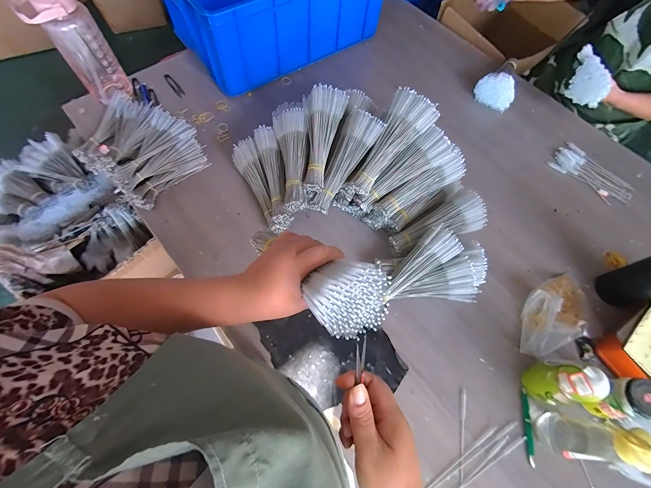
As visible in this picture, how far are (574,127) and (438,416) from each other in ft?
3.173

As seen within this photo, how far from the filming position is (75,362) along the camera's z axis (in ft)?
0.727

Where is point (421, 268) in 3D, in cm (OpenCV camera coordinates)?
(20.6, 5.3, 67.6)

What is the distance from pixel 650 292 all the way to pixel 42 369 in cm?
98.4

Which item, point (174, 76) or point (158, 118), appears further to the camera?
point (174, 76)

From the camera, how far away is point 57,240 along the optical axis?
3.395 feet

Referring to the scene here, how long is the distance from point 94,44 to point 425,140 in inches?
33.23

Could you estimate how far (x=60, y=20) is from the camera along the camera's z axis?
704 millimetres

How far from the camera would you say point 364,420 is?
281mm

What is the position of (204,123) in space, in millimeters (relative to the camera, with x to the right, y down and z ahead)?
(-347, -344, 904)

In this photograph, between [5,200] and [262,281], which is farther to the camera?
[5,200]

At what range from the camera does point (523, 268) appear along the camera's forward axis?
76.3 centimetres

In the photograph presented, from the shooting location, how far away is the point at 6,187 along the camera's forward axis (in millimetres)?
1053

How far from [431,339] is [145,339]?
0.576m

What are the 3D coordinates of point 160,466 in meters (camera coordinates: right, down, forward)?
(-0.099, 0.135, 0.191)

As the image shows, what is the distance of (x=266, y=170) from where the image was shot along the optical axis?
768 millimetres

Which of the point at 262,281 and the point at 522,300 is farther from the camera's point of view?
the point at 522,300

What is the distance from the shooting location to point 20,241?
1.065m

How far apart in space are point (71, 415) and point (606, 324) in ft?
3.124

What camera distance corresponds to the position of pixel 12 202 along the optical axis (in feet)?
3.485

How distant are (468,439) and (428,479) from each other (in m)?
0.106

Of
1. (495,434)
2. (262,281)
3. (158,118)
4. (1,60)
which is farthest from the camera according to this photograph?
(1,60)

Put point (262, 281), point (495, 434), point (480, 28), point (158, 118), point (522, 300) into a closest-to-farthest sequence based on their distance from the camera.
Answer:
point (262, 281) → point (495, 434) → point (522, 300) → point (158, 118) → point (480, 28)
